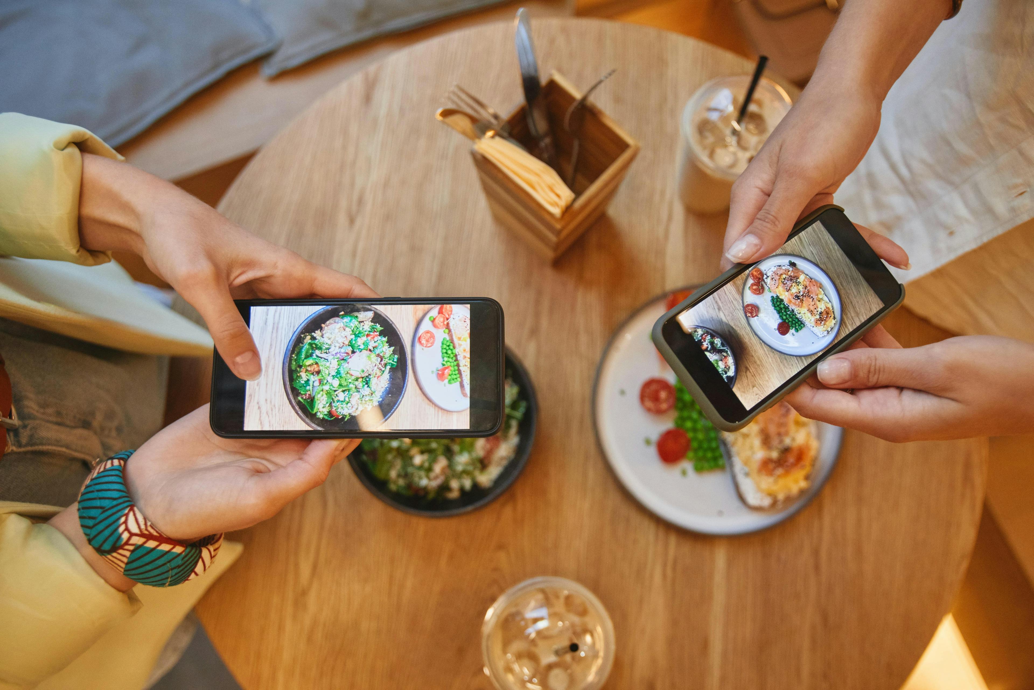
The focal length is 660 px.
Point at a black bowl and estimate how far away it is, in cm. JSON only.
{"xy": [477, 490], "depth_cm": 60.4}
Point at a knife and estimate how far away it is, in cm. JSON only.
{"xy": [533, 90], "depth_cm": 54.2}
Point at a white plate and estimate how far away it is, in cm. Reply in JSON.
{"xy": [644, 461], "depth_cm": 61.1}
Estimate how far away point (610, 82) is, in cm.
69.3
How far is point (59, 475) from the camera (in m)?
0.559
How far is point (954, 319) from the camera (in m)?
0.631
